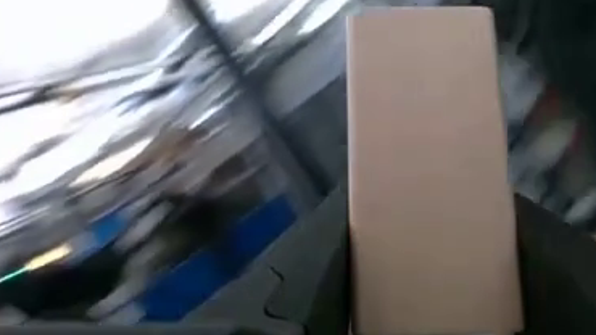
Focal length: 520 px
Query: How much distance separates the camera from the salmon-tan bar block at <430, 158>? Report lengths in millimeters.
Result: 89 millimeters.
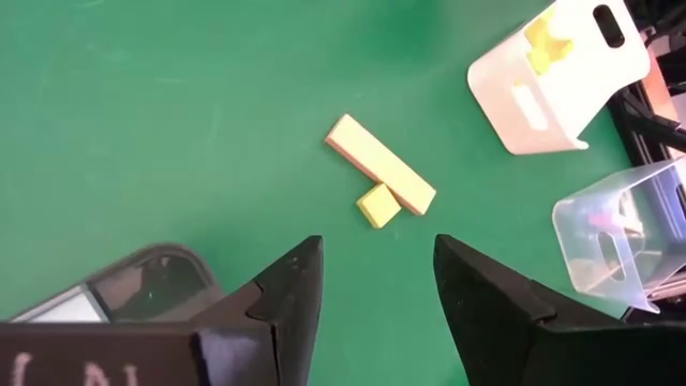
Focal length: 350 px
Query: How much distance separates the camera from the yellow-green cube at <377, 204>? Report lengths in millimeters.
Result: 323 millimeters.
